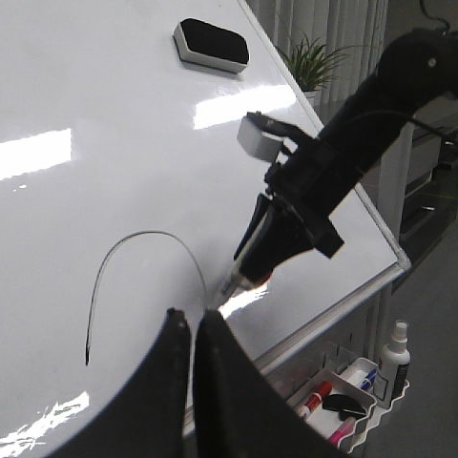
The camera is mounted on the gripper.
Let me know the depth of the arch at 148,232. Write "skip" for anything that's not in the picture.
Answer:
48.6cm from the camera.
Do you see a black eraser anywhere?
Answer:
yes
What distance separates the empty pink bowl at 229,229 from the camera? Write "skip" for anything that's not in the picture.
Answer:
skip
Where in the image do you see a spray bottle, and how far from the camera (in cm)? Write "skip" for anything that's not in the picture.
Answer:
393,358, 68.1cm
